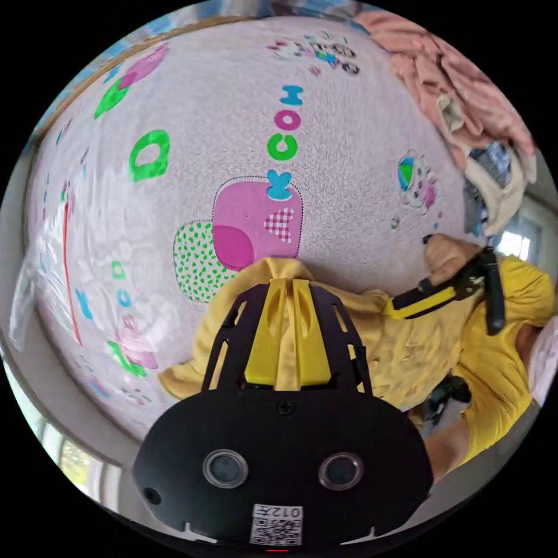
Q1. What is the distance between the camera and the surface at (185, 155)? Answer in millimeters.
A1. 159 millimeters

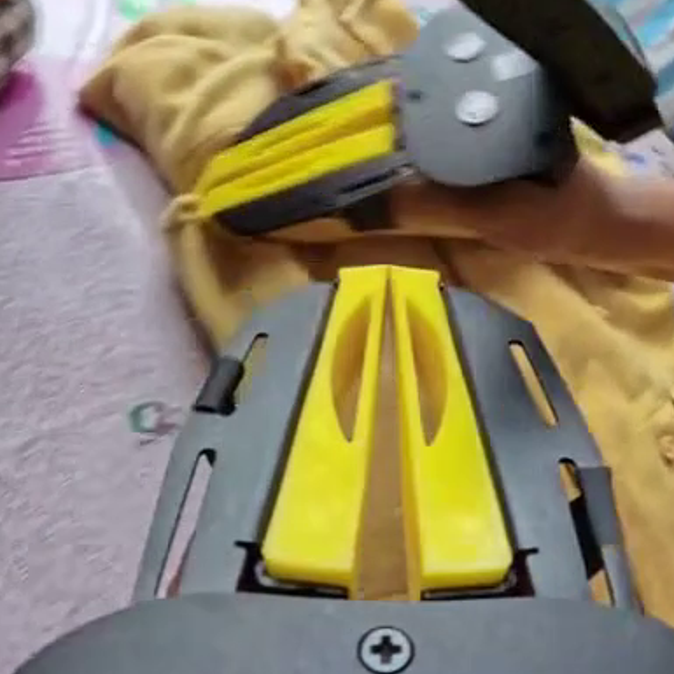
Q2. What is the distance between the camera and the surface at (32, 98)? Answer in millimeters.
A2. 298 millimeters

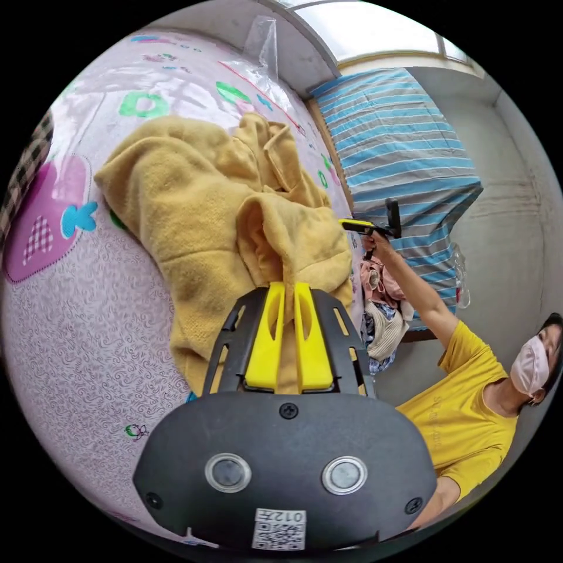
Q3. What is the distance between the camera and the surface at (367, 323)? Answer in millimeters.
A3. 812 millimeters

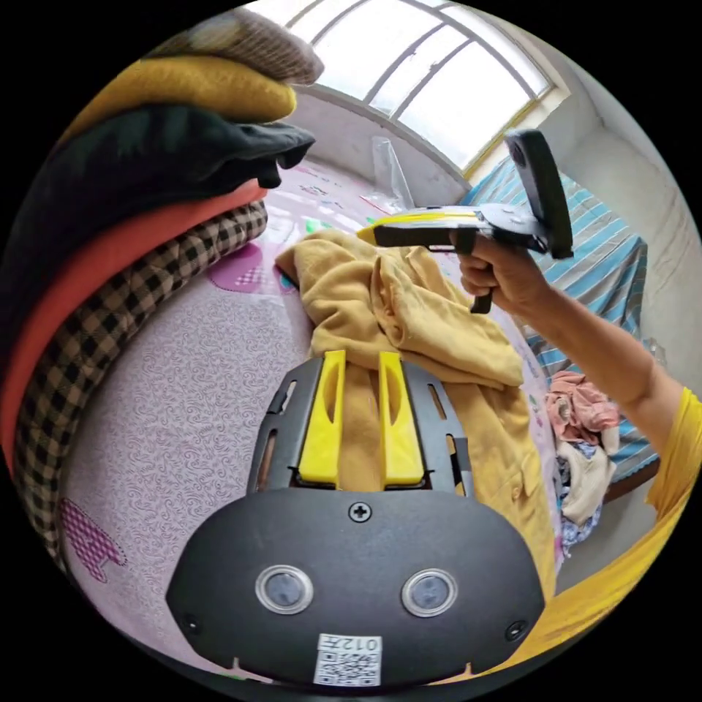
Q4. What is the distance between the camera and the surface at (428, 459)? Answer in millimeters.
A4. 66 millimeters

